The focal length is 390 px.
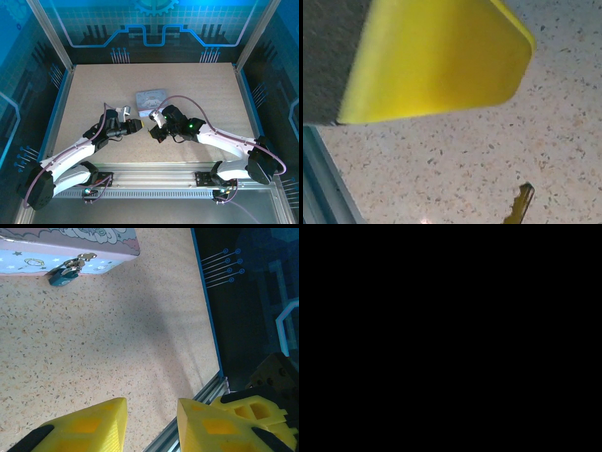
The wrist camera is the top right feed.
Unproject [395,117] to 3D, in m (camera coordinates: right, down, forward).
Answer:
(-0.010, 0.001, 0.072)

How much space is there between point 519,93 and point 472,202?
8.2 cm

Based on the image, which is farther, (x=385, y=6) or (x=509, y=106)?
(x=509, y=106)

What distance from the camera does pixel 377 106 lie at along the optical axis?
69 millimetres

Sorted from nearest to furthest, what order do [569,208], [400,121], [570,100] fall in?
[569,208] < [570,100] < [400,121]

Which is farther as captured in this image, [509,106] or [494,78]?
[509,106]

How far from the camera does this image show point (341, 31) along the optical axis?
0.213 feet

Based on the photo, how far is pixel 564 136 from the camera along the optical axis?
0.797ft

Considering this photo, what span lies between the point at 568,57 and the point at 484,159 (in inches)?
3.52

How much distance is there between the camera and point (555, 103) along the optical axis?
25.4cm

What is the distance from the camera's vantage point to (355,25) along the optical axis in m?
0.064

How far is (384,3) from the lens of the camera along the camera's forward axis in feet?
0.206

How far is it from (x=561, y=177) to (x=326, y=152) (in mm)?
199

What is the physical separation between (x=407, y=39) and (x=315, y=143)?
11.75 inches

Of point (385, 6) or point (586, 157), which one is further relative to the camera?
point (586, 157)

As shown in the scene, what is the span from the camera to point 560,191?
0.232 meters

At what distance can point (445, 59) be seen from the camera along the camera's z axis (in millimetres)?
72

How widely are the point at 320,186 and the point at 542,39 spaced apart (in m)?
0.211

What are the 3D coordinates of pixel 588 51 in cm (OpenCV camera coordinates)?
(9.1, -4.0, 25.6)

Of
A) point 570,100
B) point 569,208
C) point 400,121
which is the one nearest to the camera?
point 569,208

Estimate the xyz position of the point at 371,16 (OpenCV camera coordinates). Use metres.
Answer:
(-0.013, -0.015, 0.064)

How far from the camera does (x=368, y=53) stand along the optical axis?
0.215 ft
